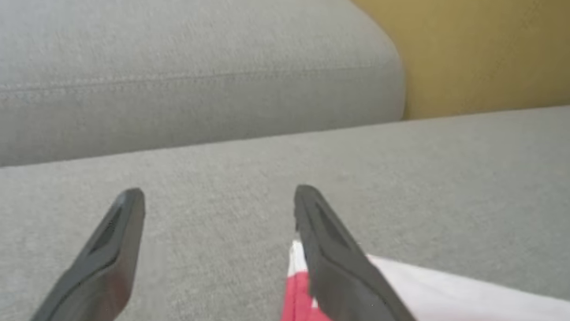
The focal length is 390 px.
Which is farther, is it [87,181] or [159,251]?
[87,181]

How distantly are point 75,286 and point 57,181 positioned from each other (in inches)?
5.44

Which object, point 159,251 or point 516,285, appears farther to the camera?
point 516,285

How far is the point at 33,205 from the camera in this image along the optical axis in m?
0.163

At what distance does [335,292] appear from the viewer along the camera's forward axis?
83mm

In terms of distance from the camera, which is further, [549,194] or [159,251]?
[549,194]

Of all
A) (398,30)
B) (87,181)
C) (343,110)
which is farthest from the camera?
(398,30)

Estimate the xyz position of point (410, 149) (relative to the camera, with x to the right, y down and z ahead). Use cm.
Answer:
(8.2, -0.7, 27.3)

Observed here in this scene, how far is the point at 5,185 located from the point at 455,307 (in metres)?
0.213

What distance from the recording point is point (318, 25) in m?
0.443

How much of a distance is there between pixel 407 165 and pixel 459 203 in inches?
1.48

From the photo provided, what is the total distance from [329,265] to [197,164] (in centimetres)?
14.5

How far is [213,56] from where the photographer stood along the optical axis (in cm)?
36.0

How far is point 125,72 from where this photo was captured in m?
0.318

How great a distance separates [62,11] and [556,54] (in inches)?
20.85

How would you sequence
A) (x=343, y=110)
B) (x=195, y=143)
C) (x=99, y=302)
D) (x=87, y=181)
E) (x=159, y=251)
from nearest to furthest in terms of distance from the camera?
(x=99, y=302) < (x=159, y=251) < (x=87, y=181) < (x=195, y=143) < (x=343, y=110)

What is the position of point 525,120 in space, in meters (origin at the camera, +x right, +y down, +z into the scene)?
(0.207, -0.035, 0.370)

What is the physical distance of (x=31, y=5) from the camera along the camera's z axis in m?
0.316

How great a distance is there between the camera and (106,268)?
0.072 m

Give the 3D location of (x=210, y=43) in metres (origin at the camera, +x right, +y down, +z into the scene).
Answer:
(-0.072, -0.113, 0.364)

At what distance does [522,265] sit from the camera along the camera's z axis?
0.206 m

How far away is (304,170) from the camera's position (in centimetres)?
22.8

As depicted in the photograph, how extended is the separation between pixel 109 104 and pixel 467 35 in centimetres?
41.2
